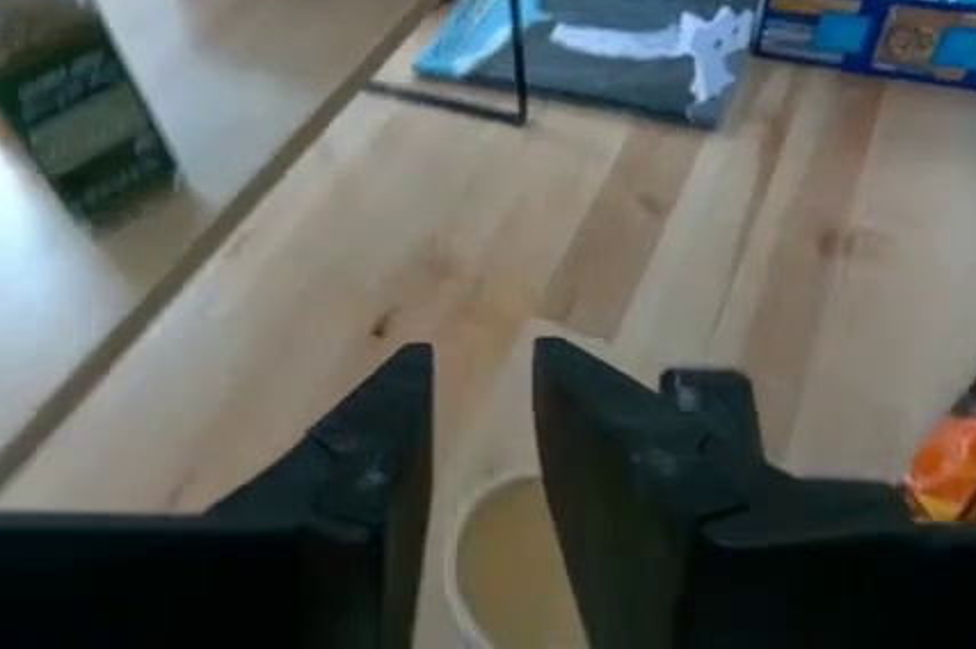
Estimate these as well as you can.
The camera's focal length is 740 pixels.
Q: How far does the tan-lidded jar at [506, 558] sit to either side of the jaws, in centimetres? Number only. Use signs: + is right.
A: 1.8
Q: From where this photo was taken, how far away is the tan-lidded jar at [506, 558], in centimetres? Number only.
A: 20.7
Q: Give the vertical distance between the gripper's pointing direction and the tan-lidded jar at [506, 558] in the hand-mounted camera view. (in centimetres) Number only. Count down as positive.
A: 9.9
